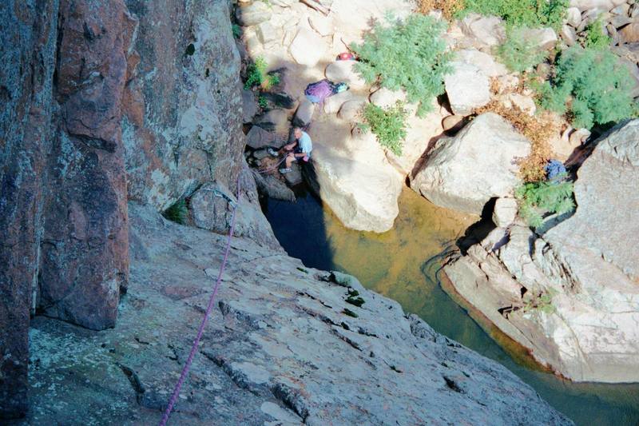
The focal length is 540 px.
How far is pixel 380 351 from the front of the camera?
5602 mm

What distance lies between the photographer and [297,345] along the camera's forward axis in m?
4.83

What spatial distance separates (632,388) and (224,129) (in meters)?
8.98

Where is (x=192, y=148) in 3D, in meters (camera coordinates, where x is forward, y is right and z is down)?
(6.98, -1.65, -0.84)

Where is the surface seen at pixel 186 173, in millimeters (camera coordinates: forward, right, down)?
(6945, -1718, -516)

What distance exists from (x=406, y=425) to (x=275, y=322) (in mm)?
1502

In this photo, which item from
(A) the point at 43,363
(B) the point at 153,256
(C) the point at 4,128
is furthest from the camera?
(B) the point at 153,256

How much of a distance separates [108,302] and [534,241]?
9.41 metres

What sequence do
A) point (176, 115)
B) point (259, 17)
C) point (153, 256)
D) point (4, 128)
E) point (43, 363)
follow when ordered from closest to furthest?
point (4, 128), point (43, 363), point (153, 256), point (176, 115), point (259, 17)

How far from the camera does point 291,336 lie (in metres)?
4.95

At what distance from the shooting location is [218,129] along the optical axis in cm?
749

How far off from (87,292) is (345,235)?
8219 millimetres

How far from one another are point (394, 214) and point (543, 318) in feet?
12.2

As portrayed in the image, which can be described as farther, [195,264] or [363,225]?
[363,225]

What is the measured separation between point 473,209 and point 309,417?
31.7ft

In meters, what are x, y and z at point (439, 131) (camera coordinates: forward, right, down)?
(13.88, 3.10, -2.10)

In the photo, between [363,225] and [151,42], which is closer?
[151,42]

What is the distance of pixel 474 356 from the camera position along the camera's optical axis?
23.8ft

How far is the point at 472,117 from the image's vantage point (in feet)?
44.5

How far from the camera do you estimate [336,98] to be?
13.7m

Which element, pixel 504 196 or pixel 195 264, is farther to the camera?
pixel 504 196

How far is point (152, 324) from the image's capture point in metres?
4.22

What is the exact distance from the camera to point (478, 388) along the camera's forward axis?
600cm
